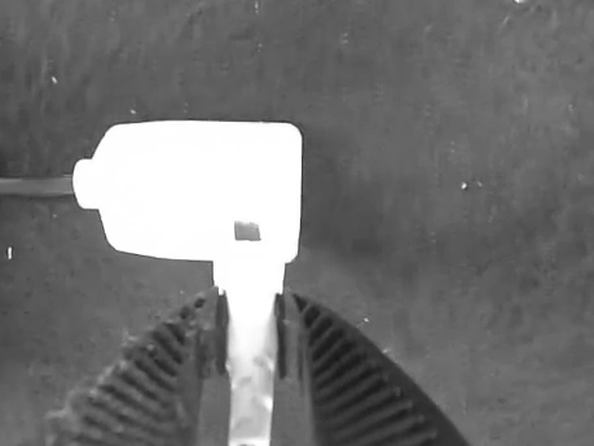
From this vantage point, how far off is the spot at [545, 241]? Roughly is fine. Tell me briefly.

I'd estimate 15 centimeters.

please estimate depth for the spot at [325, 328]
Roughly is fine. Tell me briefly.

Approximately 12 centimeters.

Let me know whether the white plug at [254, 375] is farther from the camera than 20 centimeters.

No

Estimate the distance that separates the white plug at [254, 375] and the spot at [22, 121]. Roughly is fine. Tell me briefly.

I'd say 8 centimeters.

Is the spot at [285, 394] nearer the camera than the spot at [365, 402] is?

No

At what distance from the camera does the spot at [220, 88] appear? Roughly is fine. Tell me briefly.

Approximately 13 centimeters.

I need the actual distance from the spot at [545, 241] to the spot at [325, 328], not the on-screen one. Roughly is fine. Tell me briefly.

Approximately 7 centimeters.

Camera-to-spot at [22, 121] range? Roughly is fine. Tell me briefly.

It's 14 centimeters away.

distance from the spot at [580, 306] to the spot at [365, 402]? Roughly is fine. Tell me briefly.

Around 9 centimeters, point to point.

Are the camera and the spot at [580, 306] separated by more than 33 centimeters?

No

